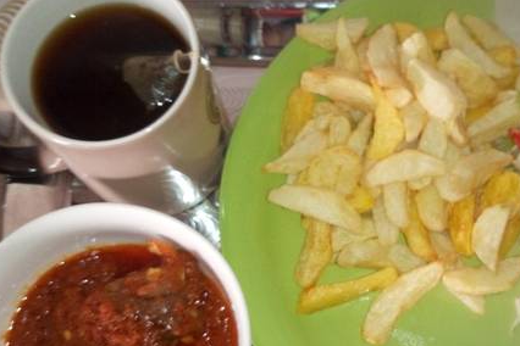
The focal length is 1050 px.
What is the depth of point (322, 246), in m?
0.505
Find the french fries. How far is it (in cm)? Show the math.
Location: (408, 163)
Edges: (371, 344), (447, 15)
Size in pixels = √((447 − 371)² + (344 − 15)²) = 338 px
Actual size ≈ 16.4 cm
Depth = focal length × actual size ÷ size in pixels = 1050 × 16.4 ÷ 338 = 50.9 cm
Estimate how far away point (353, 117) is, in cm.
53.0
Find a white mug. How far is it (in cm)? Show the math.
Location: (111, 162)
Edges: (1, 60), (221, 162)
Size in pixels = √((221 − 1)² + (162 − 60)²) = 242 px
Actual size ≈ 10.9 cm
Depth = focal length × actual size ÷ size in pixels = 1050 × 10.9 ÷ 242 = 47.3 cm
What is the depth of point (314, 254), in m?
0.504
